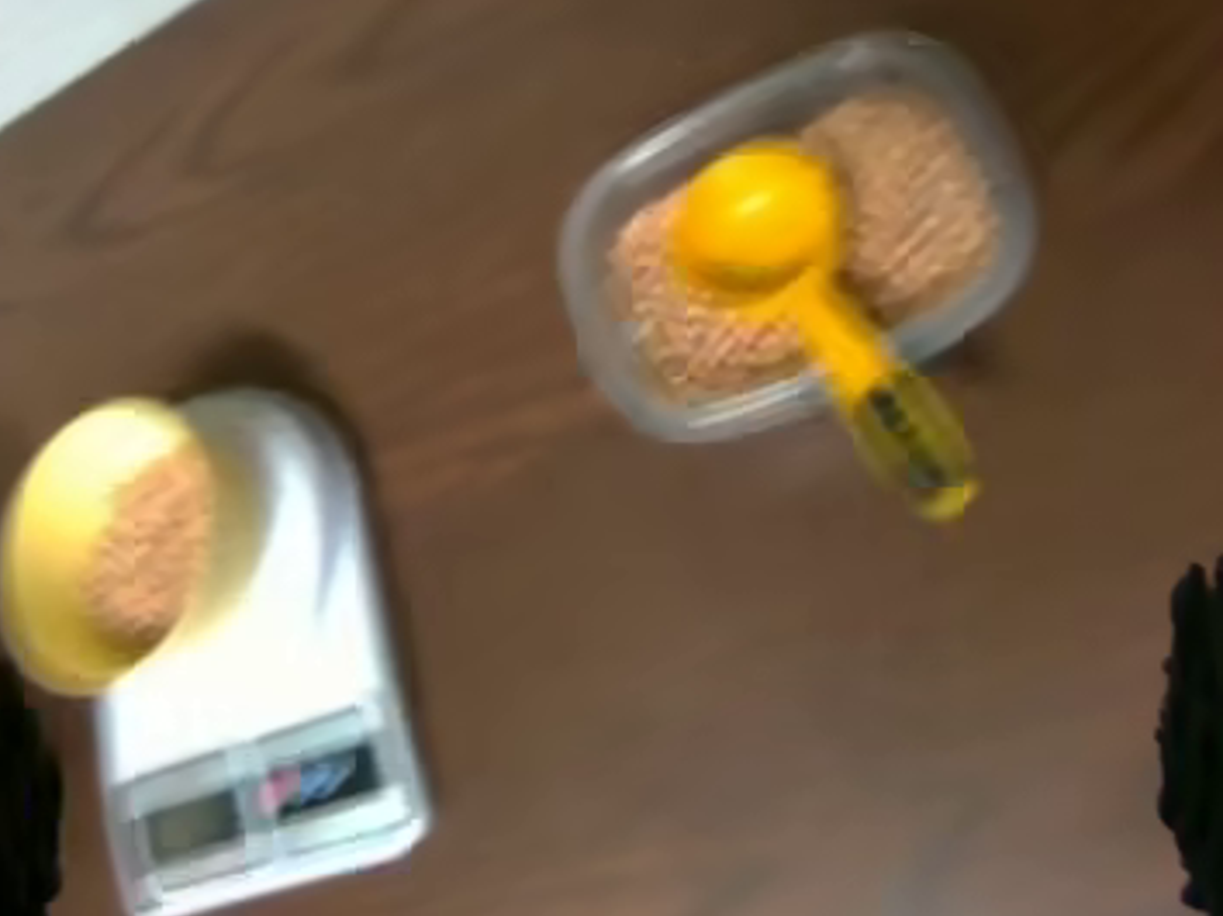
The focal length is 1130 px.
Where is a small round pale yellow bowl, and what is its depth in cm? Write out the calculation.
Pixel: (74, 658)
Edge pixels: (47, 686), (138, 399)
Size in the image = √((138 − 47)² + (686 − 399)²) = 301 px
Actual size ≈ 12.7 cm
Depth = focal length × actual size ÷ size in the image = 1130 × 12.7 ÷ 301 = 47.7 cm
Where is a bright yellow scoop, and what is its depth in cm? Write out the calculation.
Pixel: (758, 236)
Edge pixels: (703, 171), (962, 430)
Size in the image = √((962 − 703)² + (430 − 171)²) = 366 px
Actual size ≈ 13.9 cm
Depth = focal length × actual size ÷ size in the image = 1130 × 13.9 ÷ 366 = 42.9 cm
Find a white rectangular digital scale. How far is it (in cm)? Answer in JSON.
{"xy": [267, 800], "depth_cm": 48.4}
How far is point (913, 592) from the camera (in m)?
0.42
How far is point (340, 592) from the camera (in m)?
0.49
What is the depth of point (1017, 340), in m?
0.42
